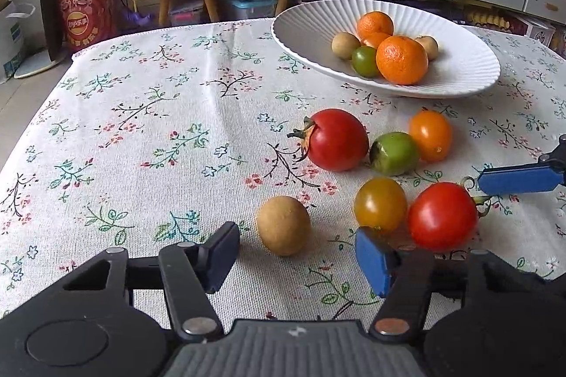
**Is the tan longan narrow enough to grasp if the fingers open to 1.2 centimeters?**
no

**Is the tan longan positioned on the right or on the left of the yellow tomato located at (380, 206), as seen in the image?**
left

**Moving the yellow tomato located at (380, 206) so it sits at the white ribbed plate located at (460, 75): farther from the camera, or closer to the camera?**
farther

**the spot where the tan longan located at (284, 225) is: what camera-relative move (left/right, up/down, forward/back) gets the white ribbed plate located at (460, 75) there?**
14.6 centimeters to the left, 10.0 centimeters down and 10.2 centimeters back

**To get the yellow tomato located at (380, 206) to the white ribbed plate located at (460, 75), which way does it have to go in the frame: down or up?**
up

